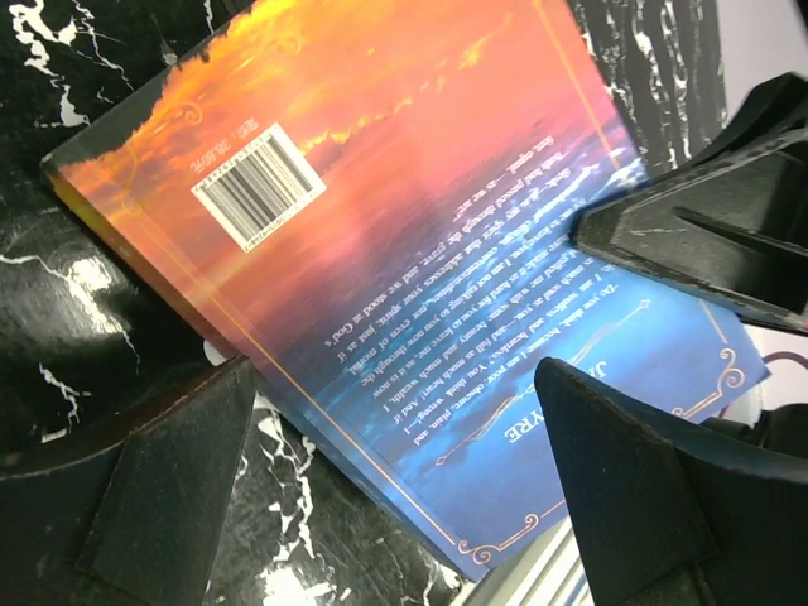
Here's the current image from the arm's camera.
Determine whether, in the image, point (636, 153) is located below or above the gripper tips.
Above.
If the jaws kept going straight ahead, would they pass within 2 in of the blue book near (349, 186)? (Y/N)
Y.
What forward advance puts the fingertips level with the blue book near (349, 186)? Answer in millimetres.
Roughly 45 mm.
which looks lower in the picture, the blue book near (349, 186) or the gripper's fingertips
The gripper's fingertips.
